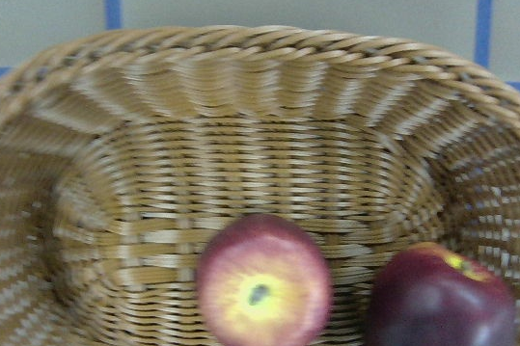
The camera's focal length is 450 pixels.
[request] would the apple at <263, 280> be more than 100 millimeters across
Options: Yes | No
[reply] No
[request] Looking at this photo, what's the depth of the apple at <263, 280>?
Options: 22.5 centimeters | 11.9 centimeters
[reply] 22.5 centimeters
